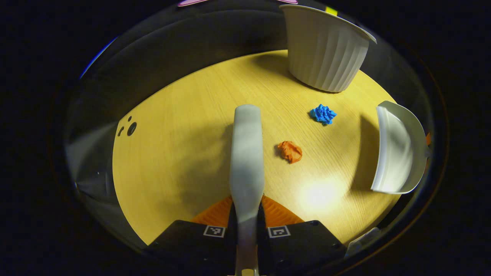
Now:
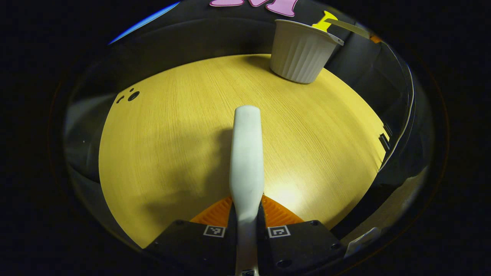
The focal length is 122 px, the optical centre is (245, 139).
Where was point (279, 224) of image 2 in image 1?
on the gripper
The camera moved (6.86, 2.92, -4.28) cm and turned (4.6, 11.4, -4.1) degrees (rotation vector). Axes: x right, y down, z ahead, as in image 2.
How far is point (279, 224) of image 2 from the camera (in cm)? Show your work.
In image 1: it moves with the camera, so can't triangulate
Depth ≈ 7.2 cm
